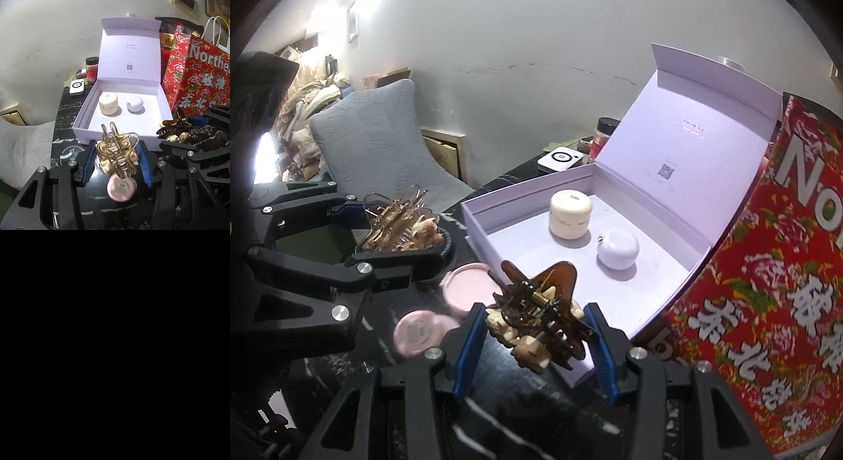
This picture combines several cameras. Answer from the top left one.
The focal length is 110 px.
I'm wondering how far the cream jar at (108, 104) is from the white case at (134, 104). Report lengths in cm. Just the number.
7.4

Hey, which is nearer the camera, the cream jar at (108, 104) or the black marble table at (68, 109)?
cream jar

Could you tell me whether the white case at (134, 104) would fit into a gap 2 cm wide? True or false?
False.

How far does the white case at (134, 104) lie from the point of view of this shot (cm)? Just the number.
30.0

